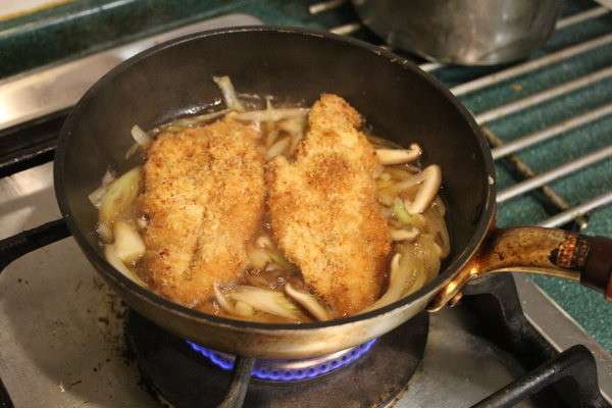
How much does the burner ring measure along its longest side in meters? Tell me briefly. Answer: 0.103 meters end to end.
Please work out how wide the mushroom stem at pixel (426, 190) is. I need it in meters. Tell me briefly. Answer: Somewhere near 0.011 meters.
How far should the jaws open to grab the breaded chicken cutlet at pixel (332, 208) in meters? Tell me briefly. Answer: About 0.066 meters across.
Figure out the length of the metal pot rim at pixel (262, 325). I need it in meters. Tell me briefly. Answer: Maybe 0.223 meters.
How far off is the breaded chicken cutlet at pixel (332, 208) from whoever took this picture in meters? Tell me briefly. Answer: It's 0.604 meters away.
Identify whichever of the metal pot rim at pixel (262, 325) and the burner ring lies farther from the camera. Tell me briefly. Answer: The burner ring.
